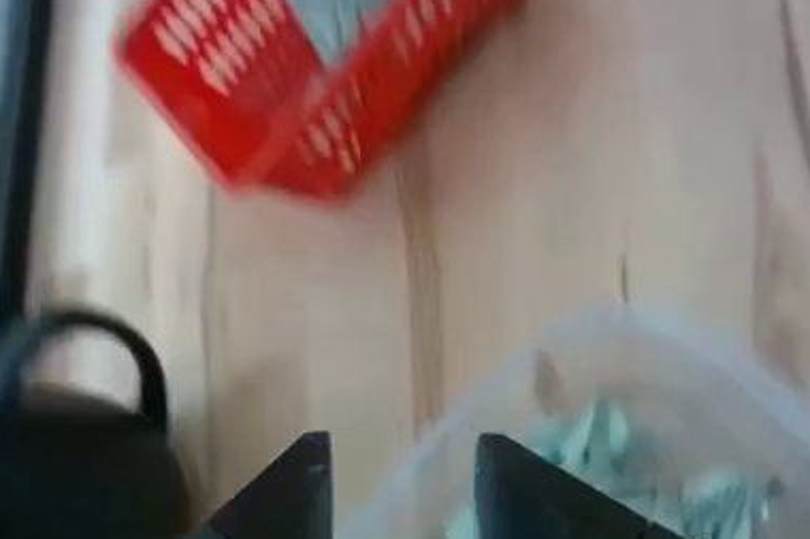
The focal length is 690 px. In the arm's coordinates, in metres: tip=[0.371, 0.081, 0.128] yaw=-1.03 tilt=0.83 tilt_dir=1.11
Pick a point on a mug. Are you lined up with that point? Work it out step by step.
Mug: pixel (62, 495)
Spot straight below the gripper: (585, 515)
Gap right in the image ≈ -0.148 m
Gap up in the image ≈ 0.007 m
Image right, in the arm's axes = (cos(yaw), sin(yaw)) = (cos(-1.03), sin(-1.03)) = (0.515, -0.857)
Image up, in the arm's axes = (-sin(yaw), cos(yaw)) = (0.857, 0.515)
Move = gap right × image right + gap up × image up = -0.148 × (0.515, -0.857) + 0.007 × (0.857, 0.515) = (-0.070, 0.130) m
Goal = tip + move = (0.371, 0.081) + (-0.070, 0.130) = (0.301, 0.211) m
Distance to move = √((-0.070)² + 0.130²) = 0.148 m
Lined up (within 0.02 m)? 0.148 ≥ 0.02, so no
